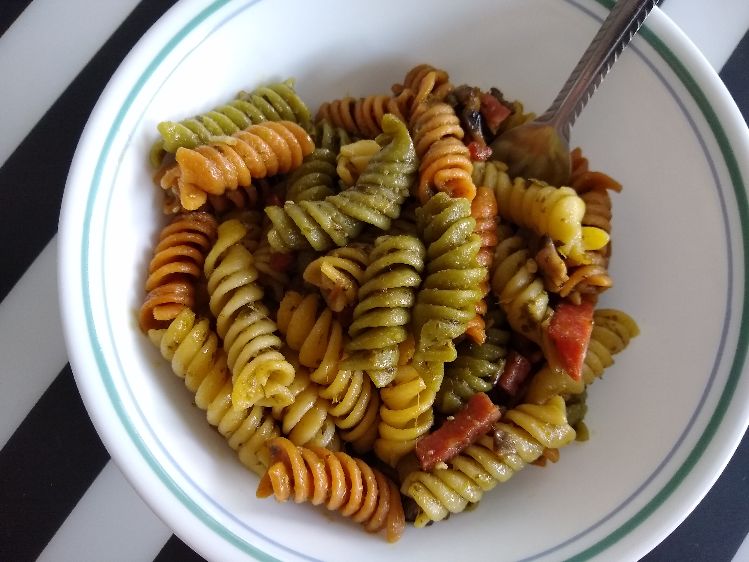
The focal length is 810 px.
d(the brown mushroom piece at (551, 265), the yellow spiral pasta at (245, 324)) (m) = 0.07
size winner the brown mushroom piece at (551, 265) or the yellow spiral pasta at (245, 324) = yellow spiral pasta
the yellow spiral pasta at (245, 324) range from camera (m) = 0.19
